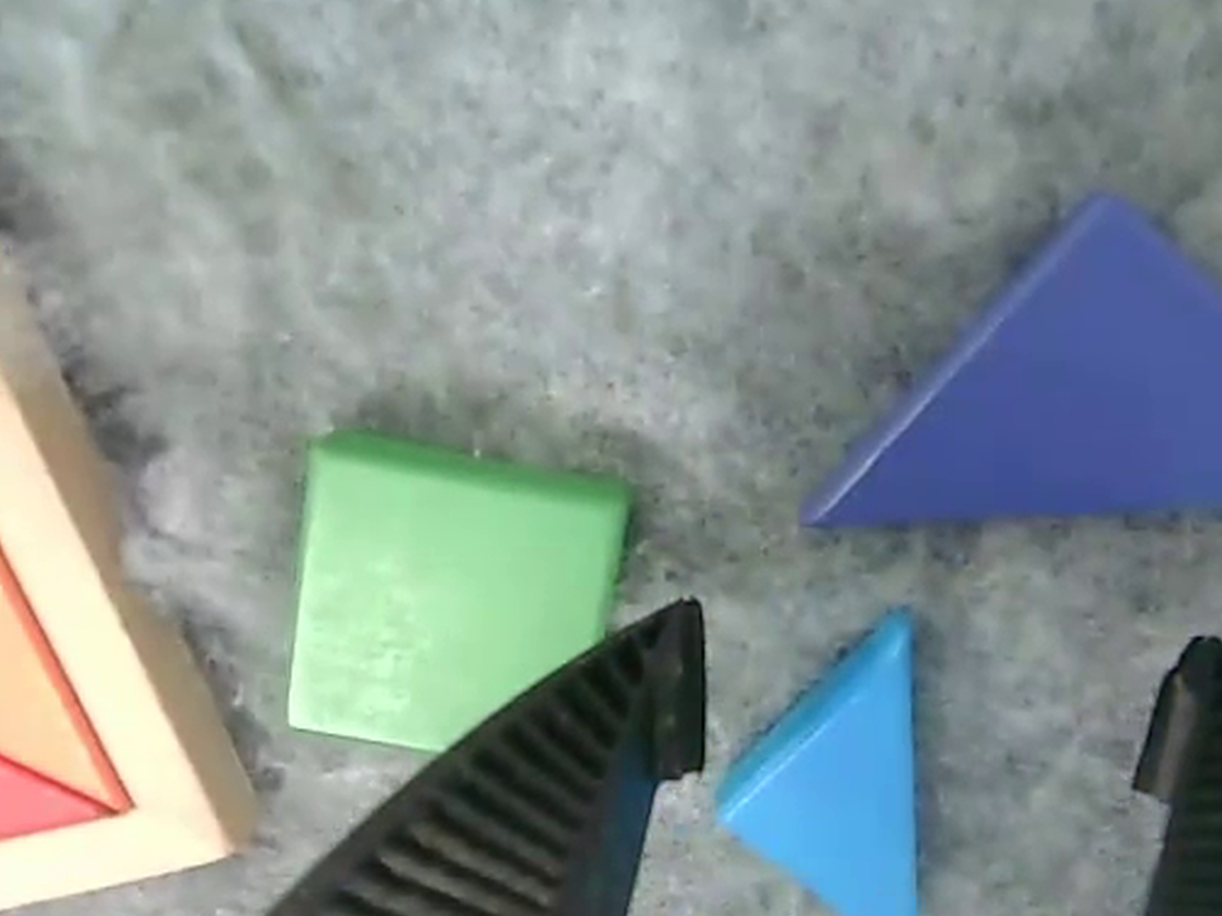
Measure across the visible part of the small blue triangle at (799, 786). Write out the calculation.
True size ≈ 2.5 cm
Edge pixels: (719, 788), (916, 785)
Apparent size = sqrt((916 - 719)^2 + (788 - 785)^2) = 197 px
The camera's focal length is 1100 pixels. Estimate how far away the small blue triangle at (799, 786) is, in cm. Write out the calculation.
Distance from the camera = focal length * true size / apparent size = 1100 * 2.5 / 197 = 14.0 cm
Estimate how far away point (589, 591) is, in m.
0.13
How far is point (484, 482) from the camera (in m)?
0.12
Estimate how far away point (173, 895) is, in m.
0.15
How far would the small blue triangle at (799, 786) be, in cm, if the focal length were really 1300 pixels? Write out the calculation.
Distance from the camera = focal length * true size / apparent size = 1300 * 2.5 / 197 = 16.5 cm
